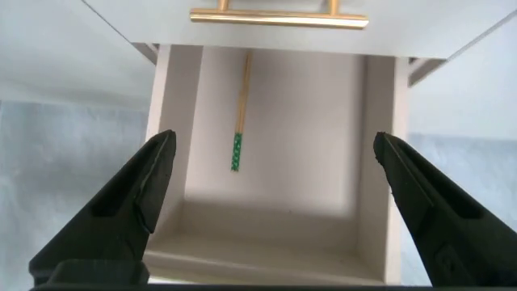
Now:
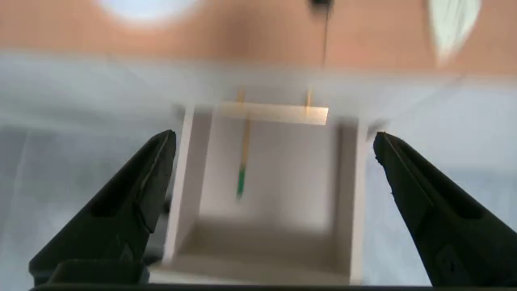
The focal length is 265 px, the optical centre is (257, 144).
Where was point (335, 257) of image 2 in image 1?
[359, 246]
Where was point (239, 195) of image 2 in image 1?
[235, 168]
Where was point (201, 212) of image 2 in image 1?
[187, 191]
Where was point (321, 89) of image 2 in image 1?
out of view
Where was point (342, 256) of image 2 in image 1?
[369, 245]
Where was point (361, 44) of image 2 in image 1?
out of view
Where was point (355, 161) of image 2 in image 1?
[389, 117]
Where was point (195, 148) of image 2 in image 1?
[174, 104]
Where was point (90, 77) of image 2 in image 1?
out of view
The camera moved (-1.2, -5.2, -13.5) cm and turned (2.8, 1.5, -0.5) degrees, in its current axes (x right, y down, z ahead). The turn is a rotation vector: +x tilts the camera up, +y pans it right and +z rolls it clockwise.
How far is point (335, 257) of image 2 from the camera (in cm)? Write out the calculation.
Match in image 1: (359, 246)
Lens distortion: small
Corrected for the turn = (359, 246) rotated by (-2.8, -1.5, 0.5) degrees = (352, 261)
Shift in x = 352 - 335 = 17 px
Pixels from centre = 352 - 257 = 95 px
Depth = (focal length · move right - pixels from centre · move ahead) / shift = (265 · (-1.2) - 95 · (-13.5)) / 17 = (-318 - (-1282.5)) / 17 = 964.5 / 17 = 56.7 cm
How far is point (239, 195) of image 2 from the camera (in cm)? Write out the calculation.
Match in image 1: (235, 168)
Lens distortion: small
Corrected for the turn = (235, 168) rotated by (-2.8, -1.5, 0.5) degrees = (228, 181)
Shift in y = 181 - 195 = -14 px
Pixels from centre = 181 - 144 = 37 px
Depth = (focal length · move down - pixels from centre · move ahead) / shift = (265 · (-5.2) - 37 · (-13.5)) / (-14) = (-1378 - (-499.5)) / (-14) = -878.5 / (-14) = 62.8 cm
